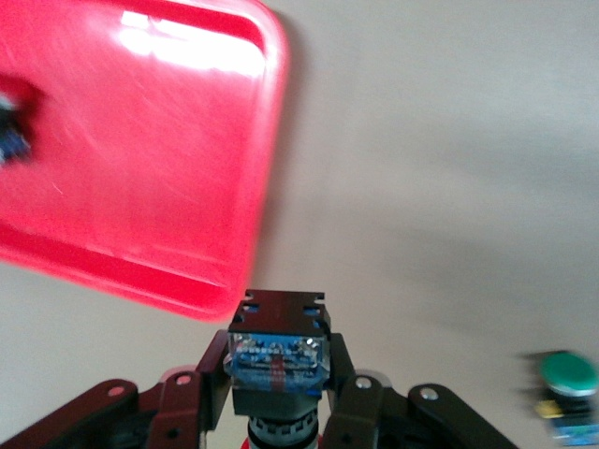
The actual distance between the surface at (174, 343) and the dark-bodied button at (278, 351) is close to 30.8cm.
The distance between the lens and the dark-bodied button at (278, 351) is 12.3cm.
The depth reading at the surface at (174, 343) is 39.0cm.
